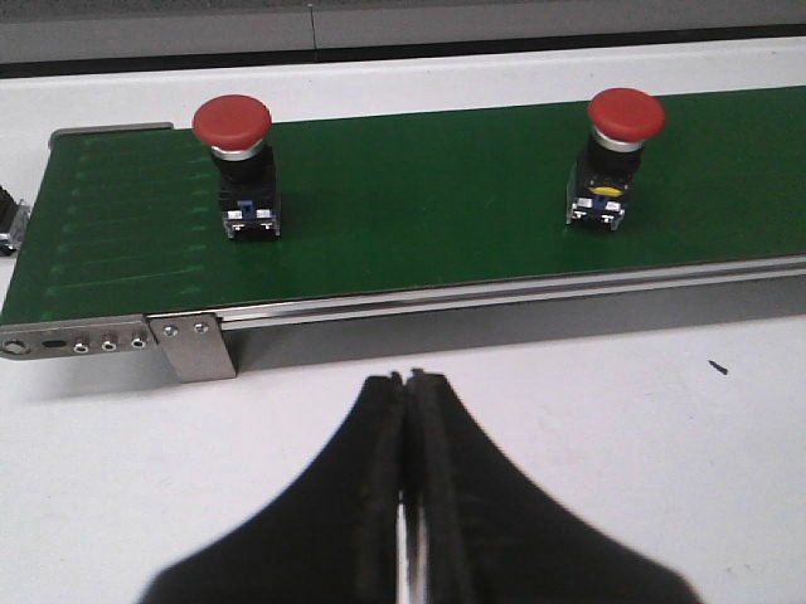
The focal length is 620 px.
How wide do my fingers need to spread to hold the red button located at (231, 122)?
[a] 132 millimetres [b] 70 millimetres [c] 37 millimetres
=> c
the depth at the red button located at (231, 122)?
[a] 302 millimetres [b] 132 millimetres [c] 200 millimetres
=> a
